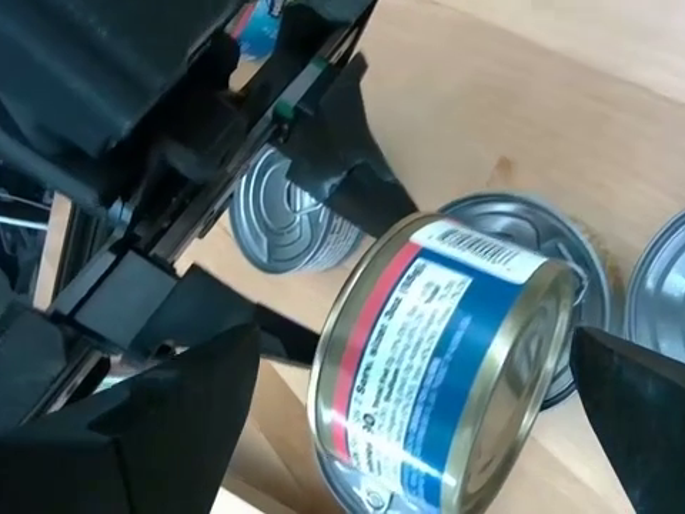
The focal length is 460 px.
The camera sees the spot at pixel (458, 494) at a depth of 0.11 meters.
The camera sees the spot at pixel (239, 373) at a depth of 0.09 meters.
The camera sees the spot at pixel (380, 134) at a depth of 0.24 meters.
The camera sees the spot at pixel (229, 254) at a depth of 0.34 meters.
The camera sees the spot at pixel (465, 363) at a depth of 0.10 meters.
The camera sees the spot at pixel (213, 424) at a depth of 0.08 meters.
